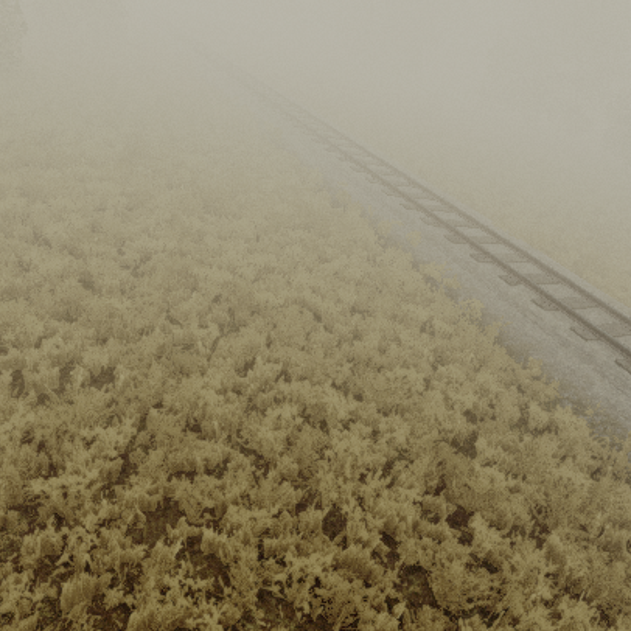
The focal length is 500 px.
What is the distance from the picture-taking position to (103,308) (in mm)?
8149

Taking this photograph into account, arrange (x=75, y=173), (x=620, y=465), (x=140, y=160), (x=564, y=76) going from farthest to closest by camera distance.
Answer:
(x=564, y=76) > (x=140, y=160) > (x=75, y=173) > (x=620, y=465)

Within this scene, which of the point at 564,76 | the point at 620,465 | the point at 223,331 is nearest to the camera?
the point at 620,465

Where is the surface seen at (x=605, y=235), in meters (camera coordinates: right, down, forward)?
(12.34, -3.41, 20.09)

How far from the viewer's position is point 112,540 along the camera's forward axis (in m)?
5.43

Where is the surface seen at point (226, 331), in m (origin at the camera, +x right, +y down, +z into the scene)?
(-1.59, 0.29, 9.27)

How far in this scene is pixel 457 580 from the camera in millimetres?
5304

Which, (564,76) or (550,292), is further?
(564,76)

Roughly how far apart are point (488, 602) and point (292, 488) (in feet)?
8.29

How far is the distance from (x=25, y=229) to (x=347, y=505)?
874 cm

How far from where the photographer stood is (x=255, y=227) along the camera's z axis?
1369 cm

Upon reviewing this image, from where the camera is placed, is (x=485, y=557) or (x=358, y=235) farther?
(x=358, y=235)

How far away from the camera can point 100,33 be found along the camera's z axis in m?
34.8

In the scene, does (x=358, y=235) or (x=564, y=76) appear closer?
(x=358, y=235)

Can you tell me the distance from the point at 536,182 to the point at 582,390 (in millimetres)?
20579

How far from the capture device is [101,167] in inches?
556

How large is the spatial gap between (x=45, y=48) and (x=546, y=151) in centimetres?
3408

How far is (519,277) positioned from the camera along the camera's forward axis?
1258cm

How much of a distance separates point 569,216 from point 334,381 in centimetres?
1786

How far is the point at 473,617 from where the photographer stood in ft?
17.3

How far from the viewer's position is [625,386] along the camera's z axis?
30.7 feet
